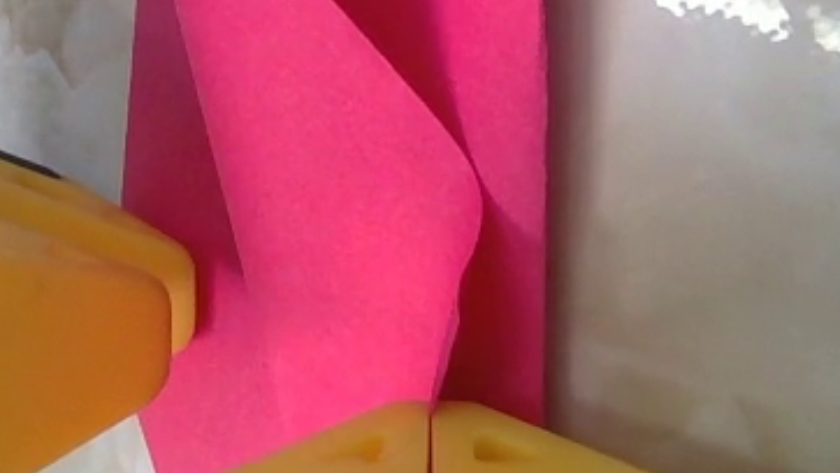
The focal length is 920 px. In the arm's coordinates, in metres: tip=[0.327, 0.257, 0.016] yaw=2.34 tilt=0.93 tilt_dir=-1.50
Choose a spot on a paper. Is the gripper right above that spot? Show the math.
Paper: at (339, 86)
Going straight down, the gripper lands at: (489, 431)
Error right in the image: about -0.008 m
Error up in the image: about 0.037 m
Image right, in the arm's axes = (cos(yaw), sin(yaw)) = (cos(2.34), sin(2.34)) = (-0.696, 0.718)
Image up, in the arm's axes = (-sin(yaw), cos(yaw)) = (-0.718, -0.696)
Move = error right * image right + error up * image up = -0.008 * (-0.696, 0.718) + 0.037 * (-0.718, -0.696) = (-0.021, -0.031) m
Target = tip + move = (0.327, 0.257) + (-0.021, -0.031) = (0.306, 0.226) m
Distance to move = sqrt((-0.021)^2 + (-0.031)^2) = 0.037 m
Lined up (within 0.02 m)? 0.037 >= 0.02, so no
